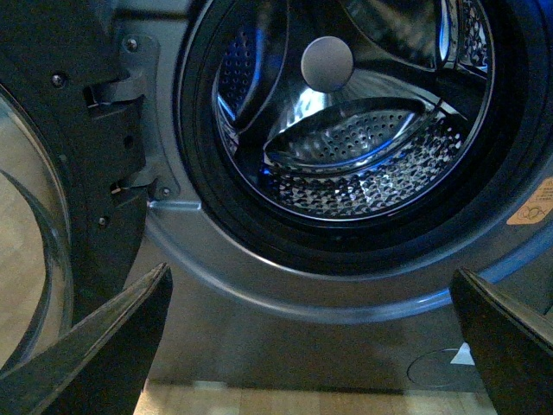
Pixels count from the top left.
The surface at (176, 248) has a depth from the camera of 0.413 metres.
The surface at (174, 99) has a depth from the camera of 0.322 metres.
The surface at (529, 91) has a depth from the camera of 0.321 metres.
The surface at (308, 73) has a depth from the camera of 0.717 metres.
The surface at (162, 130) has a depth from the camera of 0.339 metres.
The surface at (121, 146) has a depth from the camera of 0.301 metres.
